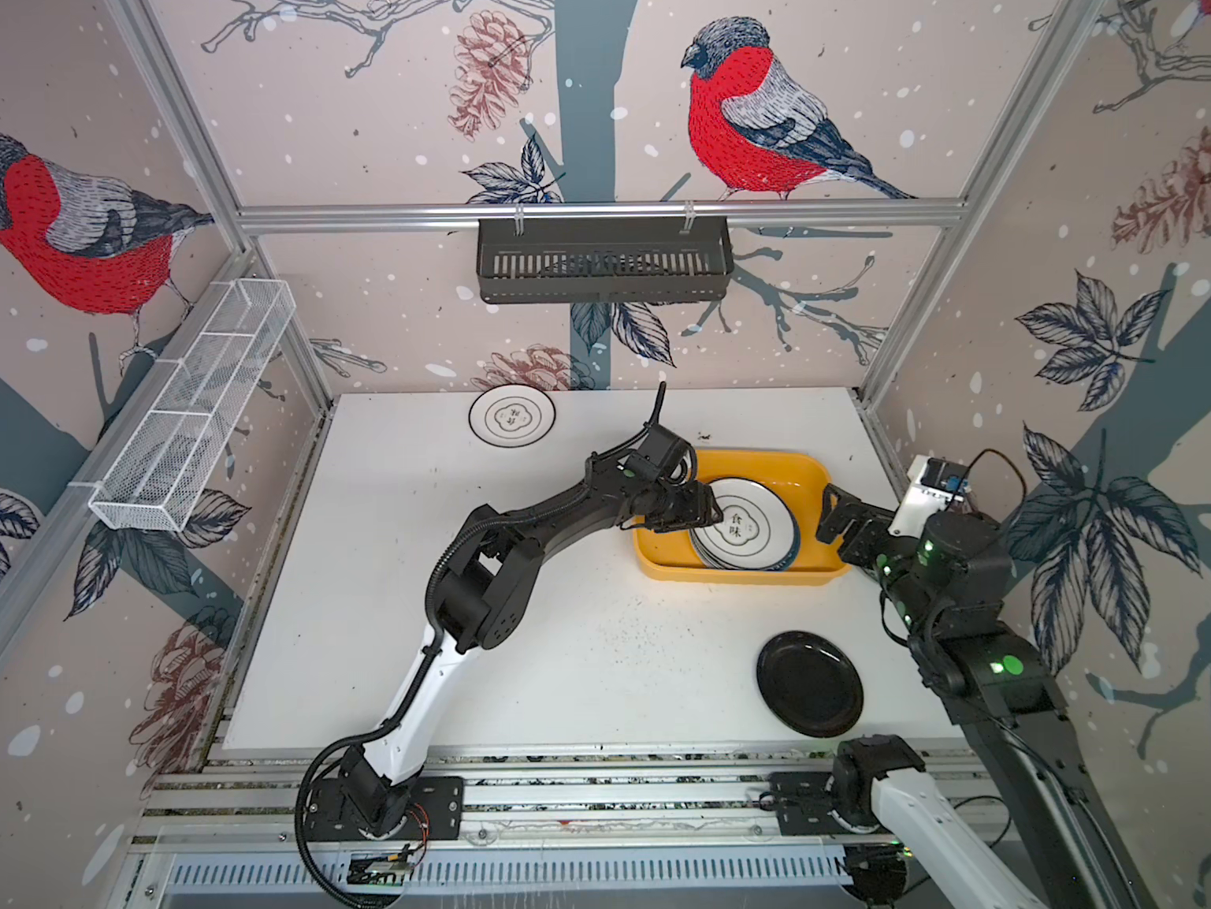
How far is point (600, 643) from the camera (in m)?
0.887
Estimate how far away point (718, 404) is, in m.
1.226
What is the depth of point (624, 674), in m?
0.861
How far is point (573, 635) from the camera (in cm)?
89.7
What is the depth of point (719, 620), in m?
0.916
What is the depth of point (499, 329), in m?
1.144
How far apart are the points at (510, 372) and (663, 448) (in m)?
0.537
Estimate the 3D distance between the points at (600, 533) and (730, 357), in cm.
65.3
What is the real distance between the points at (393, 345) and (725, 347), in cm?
68.3
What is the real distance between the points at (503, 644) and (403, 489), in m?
0.533
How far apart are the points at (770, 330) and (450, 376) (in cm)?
67.3
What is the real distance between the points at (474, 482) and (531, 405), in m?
0.219
